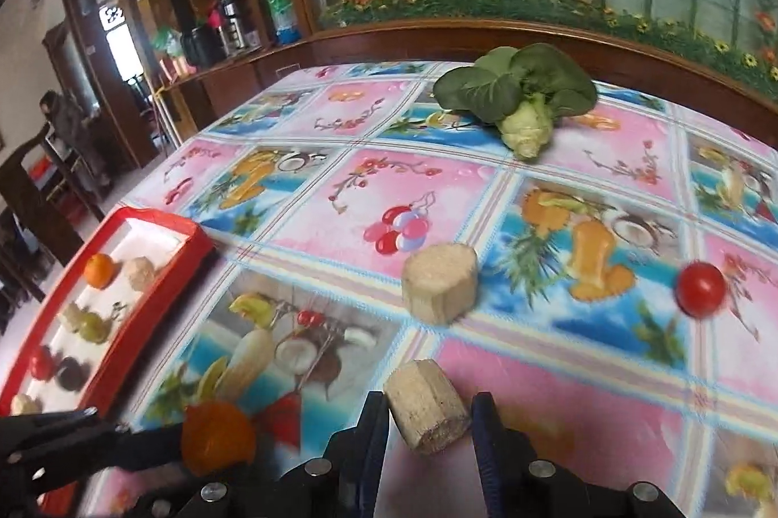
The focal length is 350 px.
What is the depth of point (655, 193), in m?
0.21
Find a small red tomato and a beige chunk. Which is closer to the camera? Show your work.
Small red tomato: pixel (699, 284), depth ~ 14.0 cm
Beige chunk: pixel (427, 407), depth ~ 11.0 cm
Compare the depths: 11.0 < 14.0
Closer: beige chunk
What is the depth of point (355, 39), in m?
0.95
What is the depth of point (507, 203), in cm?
21.5
